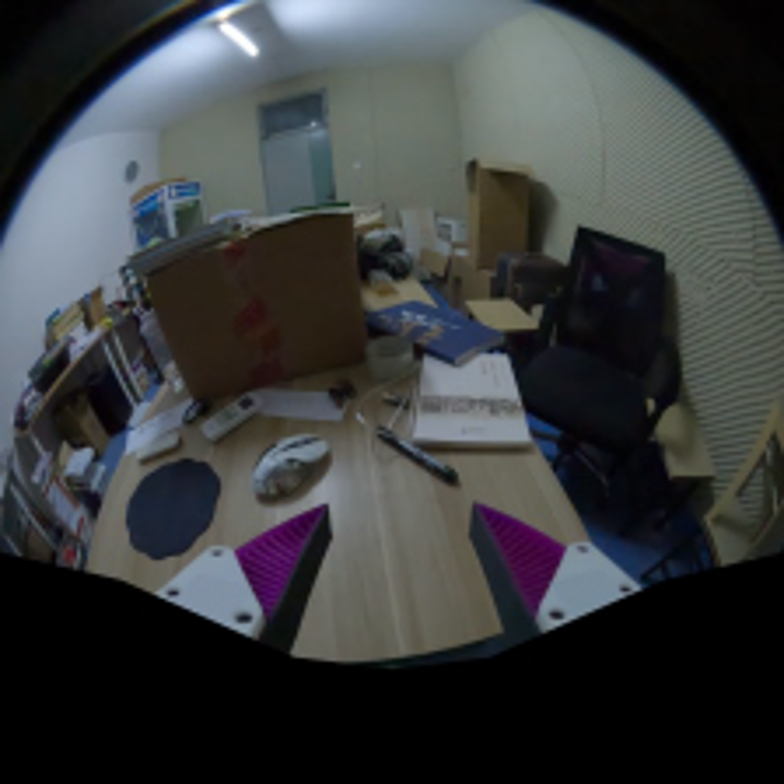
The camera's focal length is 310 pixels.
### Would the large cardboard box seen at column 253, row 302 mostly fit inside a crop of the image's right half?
No.

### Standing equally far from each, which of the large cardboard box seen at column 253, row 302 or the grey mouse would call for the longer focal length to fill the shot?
The grey mouse.

